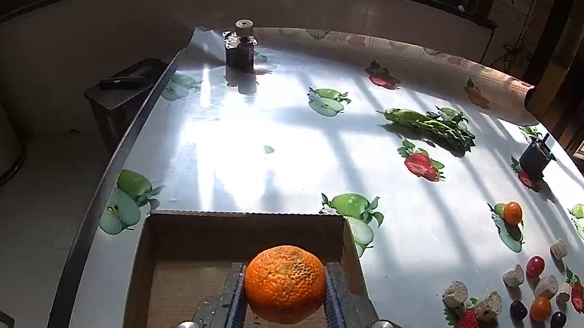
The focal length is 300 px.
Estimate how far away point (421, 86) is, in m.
0.589
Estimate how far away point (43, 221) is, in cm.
106.8
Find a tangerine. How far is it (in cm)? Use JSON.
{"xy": [285, 277], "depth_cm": 10.6}
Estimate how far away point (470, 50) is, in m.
1.138
